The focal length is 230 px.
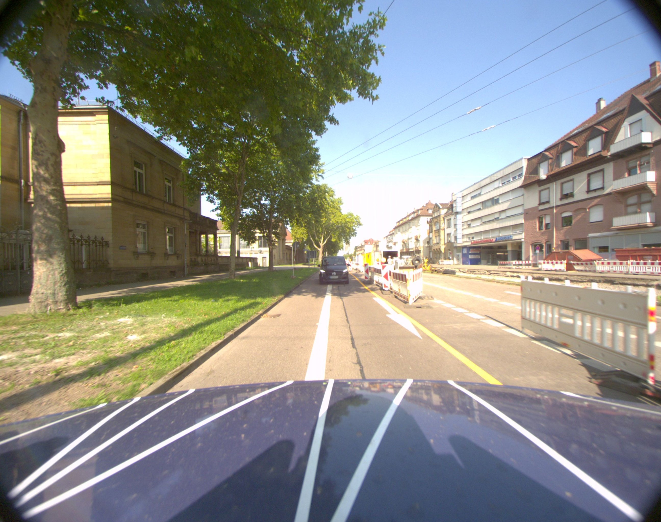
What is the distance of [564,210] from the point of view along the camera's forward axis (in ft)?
92.2

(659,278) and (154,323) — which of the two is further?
(659,278)

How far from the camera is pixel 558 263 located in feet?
76.1

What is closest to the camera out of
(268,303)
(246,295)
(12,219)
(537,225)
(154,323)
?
(154,323)

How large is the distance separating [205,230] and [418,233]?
68.2m

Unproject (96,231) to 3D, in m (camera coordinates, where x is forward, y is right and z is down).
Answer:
(12.63, -12.83, -1.75)

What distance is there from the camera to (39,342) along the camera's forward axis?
4330mm

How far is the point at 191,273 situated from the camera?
1983 cm

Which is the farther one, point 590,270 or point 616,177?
point 616,177

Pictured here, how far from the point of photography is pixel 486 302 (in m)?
7.92

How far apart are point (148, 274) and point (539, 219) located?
4435 centimetres

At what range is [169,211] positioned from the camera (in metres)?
17.3

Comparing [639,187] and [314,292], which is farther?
[639,187]

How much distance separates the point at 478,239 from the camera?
4471cm

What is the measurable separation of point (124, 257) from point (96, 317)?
9898 mm

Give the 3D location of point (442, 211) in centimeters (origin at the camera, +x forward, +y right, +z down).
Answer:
(5822, 2770, -1316)

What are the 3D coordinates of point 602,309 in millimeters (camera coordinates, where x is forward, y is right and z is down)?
(2828, 3298, 561)

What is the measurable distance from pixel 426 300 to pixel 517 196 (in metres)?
38.6

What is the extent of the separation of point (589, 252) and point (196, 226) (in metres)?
37.3

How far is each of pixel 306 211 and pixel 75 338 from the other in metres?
22.0

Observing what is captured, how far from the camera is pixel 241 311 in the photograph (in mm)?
7162

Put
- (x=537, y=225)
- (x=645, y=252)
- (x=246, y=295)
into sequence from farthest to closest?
(x=537, y=225) → (x=645, y=252) → (x=246, y=295)

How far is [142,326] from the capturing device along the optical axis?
538 cm
